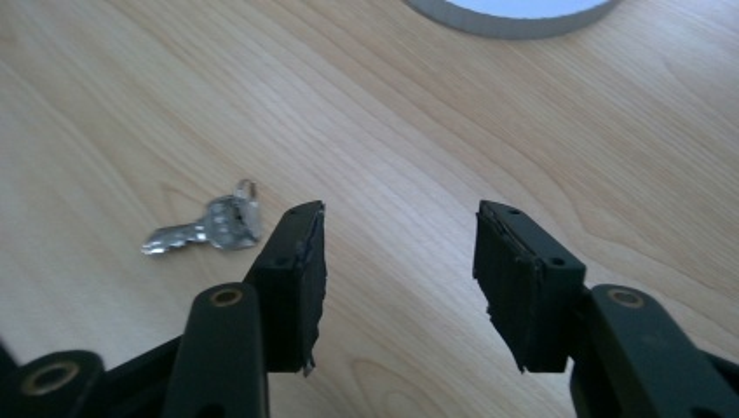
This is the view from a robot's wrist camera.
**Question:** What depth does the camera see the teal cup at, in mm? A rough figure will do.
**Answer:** Not in frame.

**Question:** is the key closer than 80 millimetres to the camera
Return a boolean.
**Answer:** False

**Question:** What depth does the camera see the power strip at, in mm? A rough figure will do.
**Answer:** Can't see any power strip.

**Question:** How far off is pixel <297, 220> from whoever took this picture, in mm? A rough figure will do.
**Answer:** 93

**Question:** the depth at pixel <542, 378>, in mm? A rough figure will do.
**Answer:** 166

